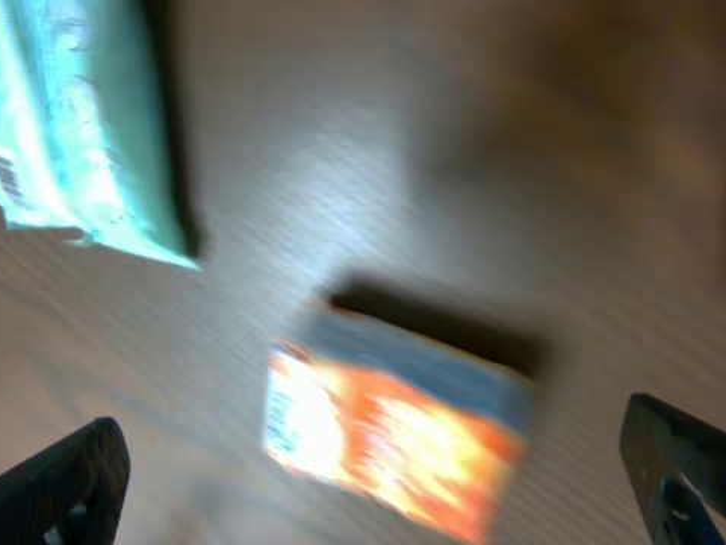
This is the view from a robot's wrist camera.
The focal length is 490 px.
whats closer to the camera the spot at 67,329 or the spot at 581,436

the spot at 581,436

How much distance separates the camera from the spot at 229,152 in millimeters?

157 mm

What's the distance to the spot at 419,368 from the camera position in millimeters?

139 mm

How far away does the spot at 70,53 sit from the point where this was shot in millimeters?

129 mm

Tell me how far it is between the spot at 413,277 and the spot at 70,53. I need it in millimeters.

115 mm

dist the spot at 67,329 to the spot at 419,368 in millimeters?

174 mm

Estimate the distance from the camera to the spot at 77,32. I need it in millimeters.

126 mm

